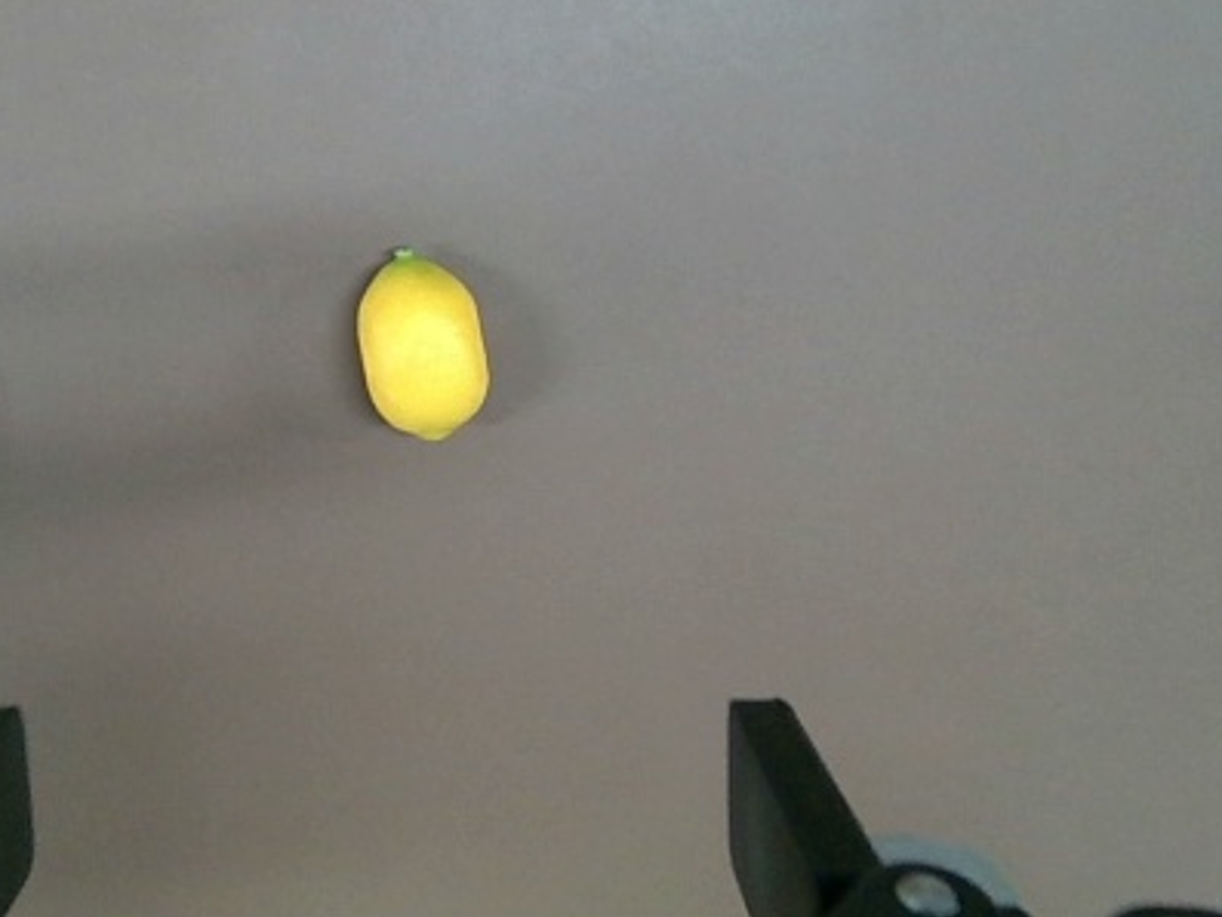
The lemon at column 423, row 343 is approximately 5.7 cm in width.
